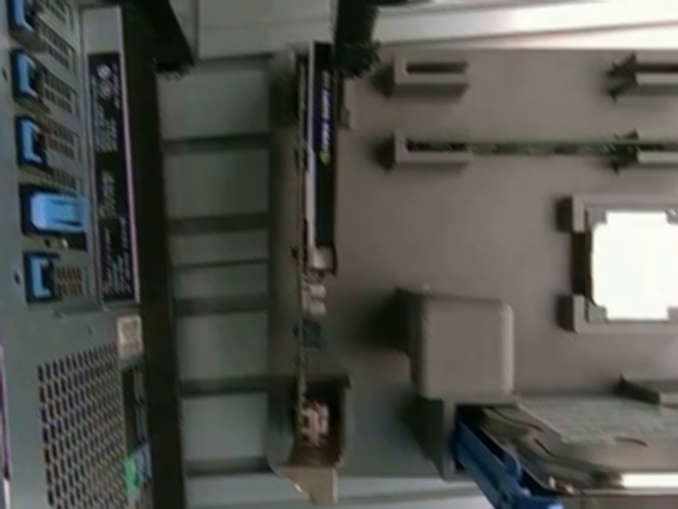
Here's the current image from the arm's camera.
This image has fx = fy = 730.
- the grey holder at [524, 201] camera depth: 36 cm
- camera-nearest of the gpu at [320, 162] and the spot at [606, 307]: the gpu at [320, 162]
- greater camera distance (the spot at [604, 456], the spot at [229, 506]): the spot at [229, 506]
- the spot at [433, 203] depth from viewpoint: 36 cm
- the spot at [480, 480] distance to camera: 27 cm
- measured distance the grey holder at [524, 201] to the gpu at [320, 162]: 12 cm
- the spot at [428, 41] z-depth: 37 cm
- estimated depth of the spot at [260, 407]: 36 cm
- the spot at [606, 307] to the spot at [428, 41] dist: 16 cm
